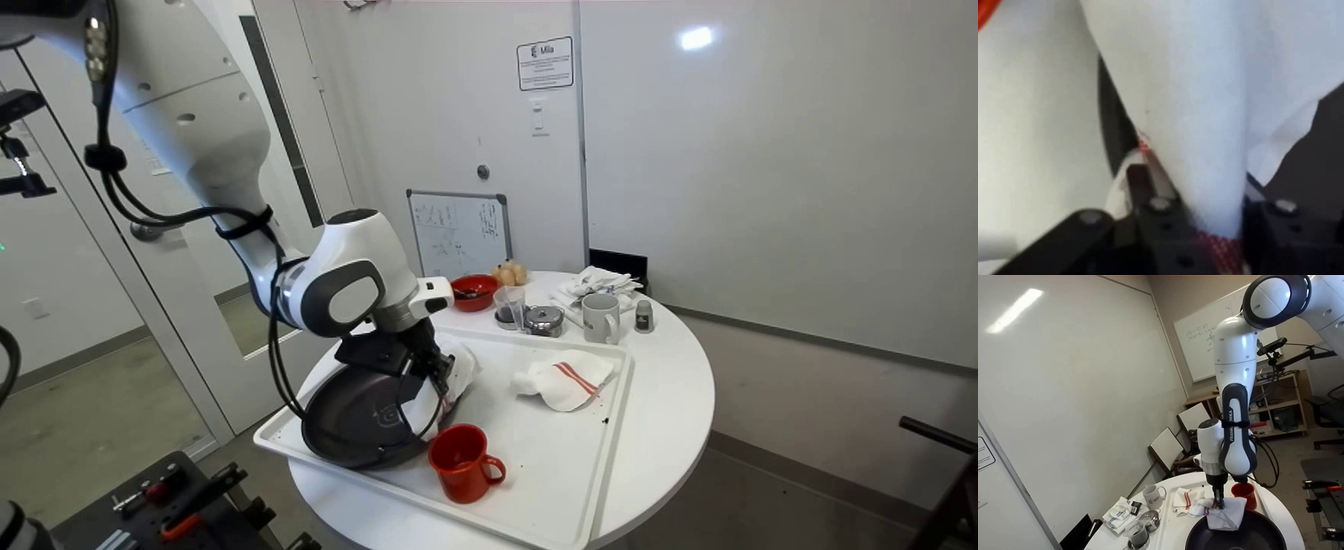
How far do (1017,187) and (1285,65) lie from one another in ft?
0.584

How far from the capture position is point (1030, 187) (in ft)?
0.899

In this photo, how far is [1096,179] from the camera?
0.273 metres

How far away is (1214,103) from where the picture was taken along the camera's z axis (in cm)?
13.7

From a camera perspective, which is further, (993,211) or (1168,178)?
(993,211)

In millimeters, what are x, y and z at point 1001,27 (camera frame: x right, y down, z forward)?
(-79, -54, 228)

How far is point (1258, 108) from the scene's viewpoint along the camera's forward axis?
0.157m

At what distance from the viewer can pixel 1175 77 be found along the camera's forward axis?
0.136 metres

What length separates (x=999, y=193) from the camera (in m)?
0.274

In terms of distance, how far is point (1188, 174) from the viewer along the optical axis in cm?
13.8

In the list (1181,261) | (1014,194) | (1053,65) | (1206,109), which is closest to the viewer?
(1181,261)

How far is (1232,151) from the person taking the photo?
0.140 m

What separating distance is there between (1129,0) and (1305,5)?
0.173 feet

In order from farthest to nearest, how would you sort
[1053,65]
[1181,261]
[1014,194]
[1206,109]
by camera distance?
[1014,194], [1053,65], [1206,109], [1181,261]

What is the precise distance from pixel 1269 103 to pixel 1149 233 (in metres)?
0.066

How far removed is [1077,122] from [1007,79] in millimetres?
43

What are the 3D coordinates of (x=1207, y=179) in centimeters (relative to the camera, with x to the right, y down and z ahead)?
(1.3, 1.2, 13.8)

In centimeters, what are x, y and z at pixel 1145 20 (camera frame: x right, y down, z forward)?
(-0.5, -3.4, 13.8)

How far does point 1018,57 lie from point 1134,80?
11.2 centimetres

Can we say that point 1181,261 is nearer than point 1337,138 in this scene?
Yes

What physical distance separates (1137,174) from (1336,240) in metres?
0.060

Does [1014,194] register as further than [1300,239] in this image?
Yes

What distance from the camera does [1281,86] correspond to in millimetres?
157
